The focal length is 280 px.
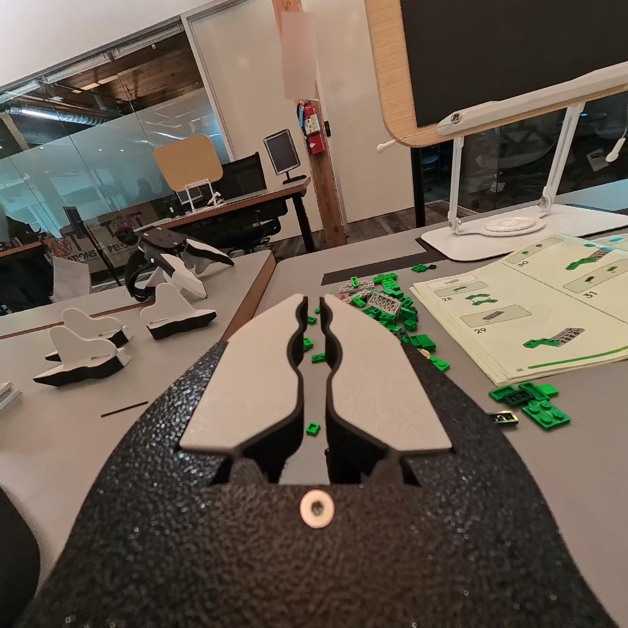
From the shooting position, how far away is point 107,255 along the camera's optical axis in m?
4.36

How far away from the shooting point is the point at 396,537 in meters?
0.05

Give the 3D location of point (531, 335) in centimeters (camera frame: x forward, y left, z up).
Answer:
(22.3, -17.6, -1.8)

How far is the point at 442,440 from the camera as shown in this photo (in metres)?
0.07

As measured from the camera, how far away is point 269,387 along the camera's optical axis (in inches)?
3.07

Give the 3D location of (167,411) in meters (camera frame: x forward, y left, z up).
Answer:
(0.071, 0.038, -0.025)

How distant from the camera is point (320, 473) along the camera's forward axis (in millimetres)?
169

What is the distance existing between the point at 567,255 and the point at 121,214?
4871 mm

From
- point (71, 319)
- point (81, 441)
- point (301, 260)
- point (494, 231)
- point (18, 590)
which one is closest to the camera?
point (18, 590)

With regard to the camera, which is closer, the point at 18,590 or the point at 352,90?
the point at 18,590

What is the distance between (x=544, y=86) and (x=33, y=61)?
4921 mm

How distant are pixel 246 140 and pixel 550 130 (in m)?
3.12

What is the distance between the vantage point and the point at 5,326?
0.58m

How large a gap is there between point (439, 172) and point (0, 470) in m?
4.52

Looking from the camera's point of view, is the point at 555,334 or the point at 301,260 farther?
the point at 301,260

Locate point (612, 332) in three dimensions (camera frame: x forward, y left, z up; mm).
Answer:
(202, -218, -14)

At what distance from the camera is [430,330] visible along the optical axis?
26.4cm

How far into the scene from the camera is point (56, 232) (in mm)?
4054

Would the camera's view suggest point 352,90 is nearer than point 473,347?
No

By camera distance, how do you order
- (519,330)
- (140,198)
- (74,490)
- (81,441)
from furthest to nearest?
(140,198) > (519,330) > (81,441) > (74,490)

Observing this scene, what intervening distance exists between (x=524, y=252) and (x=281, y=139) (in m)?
2.76

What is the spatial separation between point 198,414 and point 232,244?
2248mm

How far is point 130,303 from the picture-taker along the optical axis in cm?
49.7
